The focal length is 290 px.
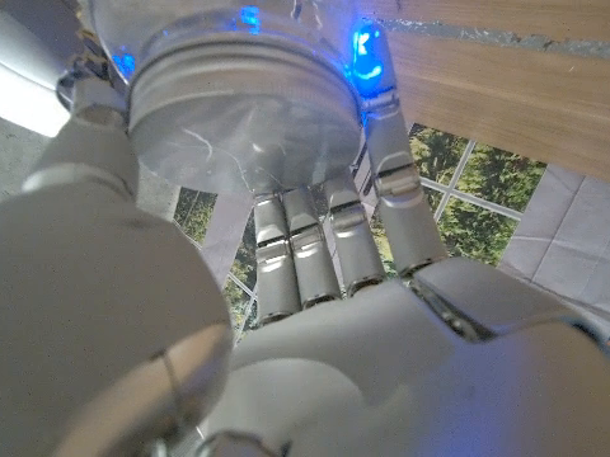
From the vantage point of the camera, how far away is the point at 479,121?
38.5cm

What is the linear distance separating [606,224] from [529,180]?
0.350ft

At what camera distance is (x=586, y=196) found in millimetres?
401

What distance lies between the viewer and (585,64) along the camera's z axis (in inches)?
8.92

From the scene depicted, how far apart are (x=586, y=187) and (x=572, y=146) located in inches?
4.17

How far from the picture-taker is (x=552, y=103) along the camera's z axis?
0.938ft

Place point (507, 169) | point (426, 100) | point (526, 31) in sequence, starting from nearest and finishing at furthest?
point (526, 31)
point (426, 100)
point (507, 169)

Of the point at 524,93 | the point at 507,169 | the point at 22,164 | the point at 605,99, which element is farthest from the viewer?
the point at 22,164

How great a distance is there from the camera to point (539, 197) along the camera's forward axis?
0.431 m

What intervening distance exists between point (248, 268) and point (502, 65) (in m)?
0.645

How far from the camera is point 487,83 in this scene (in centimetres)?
30.3

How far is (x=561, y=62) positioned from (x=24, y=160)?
997 millimetres

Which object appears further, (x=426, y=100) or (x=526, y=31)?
(x=426, y=100)

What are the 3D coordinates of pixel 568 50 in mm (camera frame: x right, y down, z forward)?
(207, -128, 221)

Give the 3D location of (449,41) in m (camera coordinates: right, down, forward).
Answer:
(0.138, -0.164, 0.272)

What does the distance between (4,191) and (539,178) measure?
110.4 cm

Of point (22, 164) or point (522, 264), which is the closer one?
point (522, 264)

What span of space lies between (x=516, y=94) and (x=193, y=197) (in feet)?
2.885

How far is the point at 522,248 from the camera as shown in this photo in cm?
43.3

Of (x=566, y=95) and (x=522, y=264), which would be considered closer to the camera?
(x=566, y=95)

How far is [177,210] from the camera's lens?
995 millimetres

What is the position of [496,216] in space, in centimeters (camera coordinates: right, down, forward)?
(31.4, -1.8, 46.0)

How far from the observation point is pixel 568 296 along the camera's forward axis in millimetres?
395
